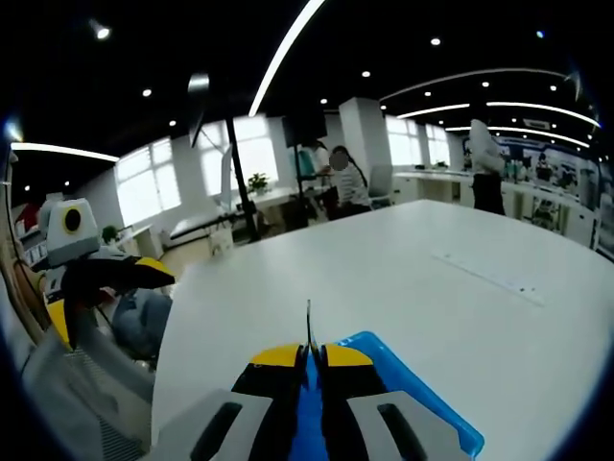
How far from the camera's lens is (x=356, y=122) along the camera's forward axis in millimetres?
3362

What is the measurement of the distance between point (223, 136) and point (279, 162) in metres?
1.39

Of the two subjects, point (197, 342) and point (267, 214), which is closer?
point (197, 342)

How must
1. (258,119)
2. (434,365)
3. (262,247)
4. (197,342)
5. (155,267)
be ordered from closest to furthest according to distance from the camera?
(155,267) → (434,365) → (197,342) → (262,247) → (258,119)

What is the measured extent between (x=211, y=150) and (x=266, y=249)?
4013 millimetres

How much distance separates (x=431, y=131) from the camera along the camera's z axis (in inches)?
186.38

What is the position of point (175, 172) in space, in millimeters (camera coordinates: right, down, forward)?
(-2798, -1537, 3319)

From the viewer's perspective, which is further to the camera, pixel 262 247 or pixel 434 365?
pixel 262 247

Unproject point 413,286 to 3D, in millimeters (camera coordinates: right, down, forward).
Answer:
(180, 70, 315)

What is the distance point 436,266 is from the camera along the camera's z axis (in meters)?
0.36

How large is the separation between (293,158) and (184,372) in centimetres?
195.2

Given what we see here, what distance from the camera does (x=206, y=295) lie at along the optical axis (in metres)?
0.39

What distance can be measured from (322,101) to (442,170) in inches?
129.51

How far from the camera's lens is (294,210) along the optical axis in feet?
9.00

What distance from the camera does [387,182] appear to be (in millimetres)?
2258

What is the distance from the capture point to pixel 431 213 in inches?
28.16

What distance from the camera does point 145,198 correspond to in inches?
124.57
